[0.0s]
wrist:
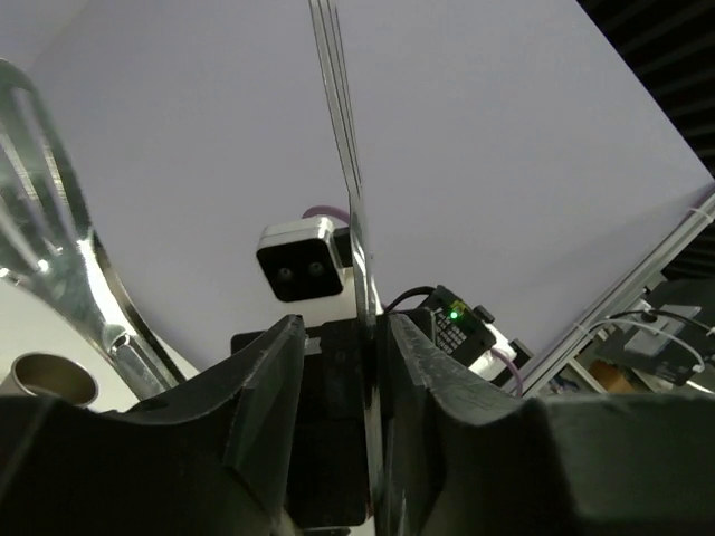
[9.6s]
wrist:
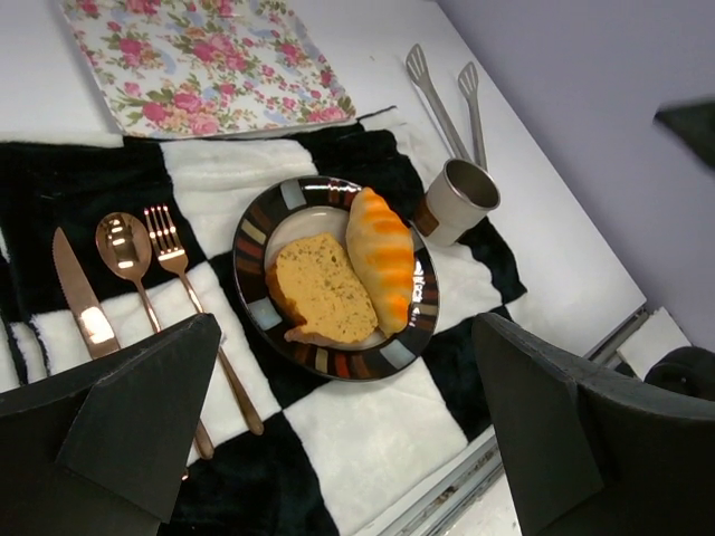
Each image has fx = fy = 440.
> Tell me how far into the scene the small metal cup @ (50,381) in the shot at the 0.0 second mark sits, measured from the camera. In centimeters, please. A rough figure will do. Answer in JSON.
{"estimate_cm": 43}
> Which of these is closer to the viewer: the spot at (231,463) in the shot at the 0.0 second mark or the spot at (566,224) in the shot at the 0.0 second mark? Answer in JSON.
{"estimate": "spot at (231,463) in the shot at the 0.0 second mark"}
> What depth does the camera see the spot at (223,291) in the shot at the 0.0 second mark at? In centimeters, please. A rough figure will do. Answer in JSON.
{"estimate_cm": 80}
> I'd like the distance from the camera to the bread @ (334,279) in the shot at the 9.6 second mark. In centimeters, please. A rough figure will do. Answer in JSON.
{"estimate_cm": 41}
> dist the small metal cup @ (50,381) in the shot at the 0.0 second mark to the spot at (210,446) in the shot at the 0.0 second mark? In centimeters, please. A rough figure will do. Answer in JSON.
{"estimate_cm": 47}
